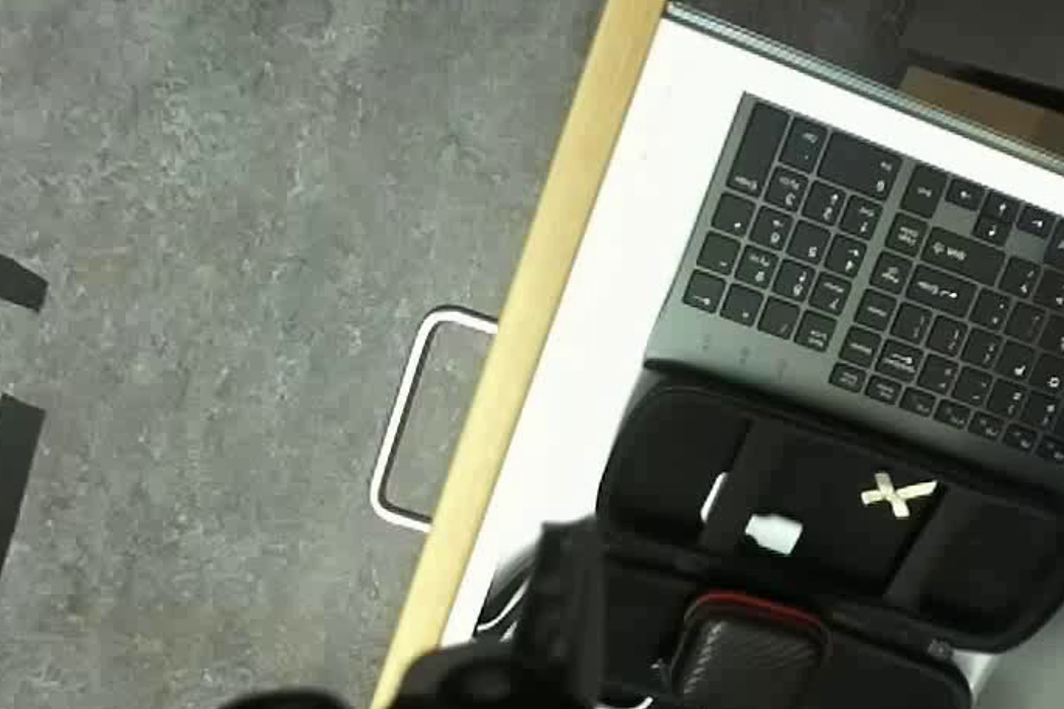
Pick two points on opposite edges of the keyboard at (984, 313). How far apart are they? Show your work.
True size ≈ 11.1 cm
Edge pixels: (940, 425), (1028, 203)
Apparent size = √((1028 − 940)² + (425 − 203)²) = 239 px
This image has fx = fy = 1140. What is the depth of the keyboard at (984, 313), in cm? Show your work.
Distance = focal length × true size ÷ apparent size = 1140 × 11.1 ÷ 239 = 52.9 cm
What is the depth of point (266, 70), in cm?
117.2
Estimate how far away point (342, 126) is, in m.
1.195
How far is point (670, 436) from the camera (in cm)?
54.2
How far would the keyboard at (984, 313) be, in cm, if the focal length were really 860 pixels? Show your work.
Distance = focal length × true size ÷ apparent size = 860 × 11.1 ÷ 239 = 39.9 cm
